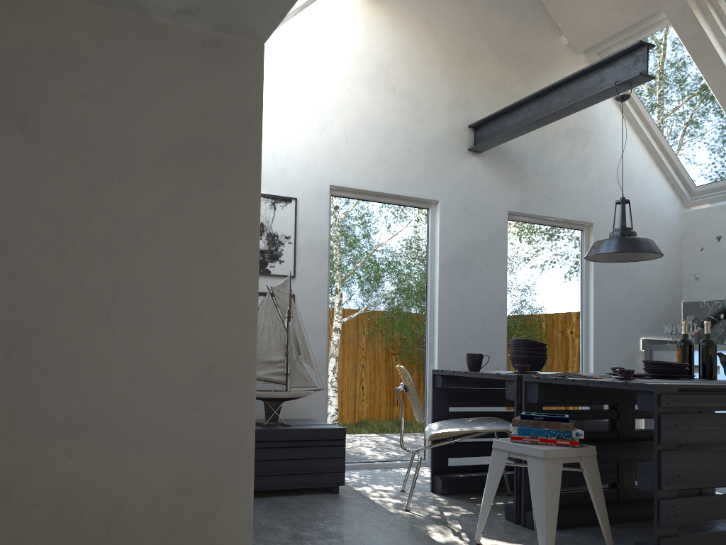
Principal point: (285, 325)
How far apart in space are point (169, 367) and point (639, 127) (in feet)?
18.1

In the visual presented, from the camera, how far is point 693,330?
5.92m

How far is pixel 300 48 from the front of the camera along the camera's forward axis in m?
4.57

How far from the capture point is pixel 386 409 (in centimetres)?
486

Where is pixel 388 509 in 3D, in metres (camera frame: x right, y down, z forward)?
(0.57, 1.05, 3.53)

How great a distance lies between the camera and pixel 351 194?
4755mm

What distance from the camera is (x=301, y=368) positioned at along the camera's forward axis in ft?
13.1

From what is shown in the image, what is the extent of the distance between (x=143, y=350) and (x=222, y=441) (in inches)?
18.3

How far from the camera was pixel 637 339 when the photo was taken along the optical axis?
5.78 metres

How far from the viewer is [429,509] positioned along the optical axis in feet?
11.6

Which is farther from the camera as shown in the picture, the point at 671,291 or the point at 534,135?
the point at 671,291

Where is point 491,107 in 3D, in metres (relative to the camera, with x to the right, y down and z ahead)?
(1.75, -1.83, 5.22)

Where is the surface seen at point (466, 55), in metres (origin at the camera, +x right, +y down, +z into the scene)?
(1.51, -2.23, 5.14)

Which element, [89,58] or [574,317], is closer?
[89,58]

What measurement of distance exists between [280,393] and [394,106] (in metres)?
2.52

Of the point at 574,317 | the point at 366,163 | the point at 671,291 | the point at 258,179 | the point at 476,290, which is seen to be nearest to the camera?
the point at 258,179

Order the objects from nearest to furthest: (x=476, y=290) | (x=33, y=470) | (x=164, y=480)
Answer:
1. (x=33, y=470)
2. (x=164, y=480)
3. (x=476, y=290)

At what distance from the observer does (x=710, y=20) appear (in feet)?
15.6

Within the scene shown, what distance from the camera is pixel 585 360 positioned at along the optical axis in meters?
5.61

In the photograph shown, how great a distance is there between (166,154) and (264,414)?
241 centimetres

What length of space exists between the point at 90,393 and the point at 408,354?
3197 millimetres

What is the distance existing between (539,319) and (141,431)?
421 centimetres

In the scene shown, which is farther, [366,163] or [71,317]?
[366,163]
